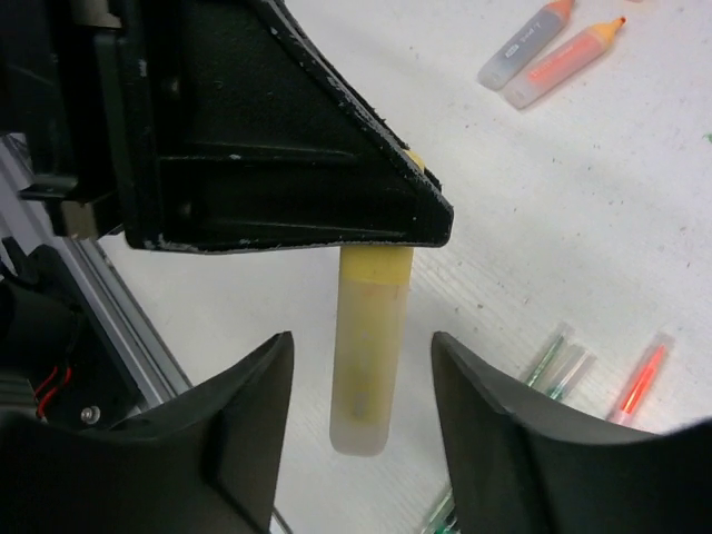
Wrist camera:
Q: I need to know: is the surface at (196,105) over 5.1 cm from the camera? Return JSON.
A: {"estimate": true}
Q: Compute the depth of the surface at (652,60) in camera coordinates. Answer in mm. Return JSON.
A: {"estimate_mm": 315}
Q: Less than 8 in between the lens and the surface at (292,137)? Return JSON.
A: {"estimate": true}
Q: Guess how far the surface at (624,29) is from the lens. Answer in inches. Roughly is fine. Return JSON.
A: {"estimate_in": 13}
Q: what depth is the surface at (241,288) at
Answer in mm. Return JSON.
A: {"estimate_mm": 345}
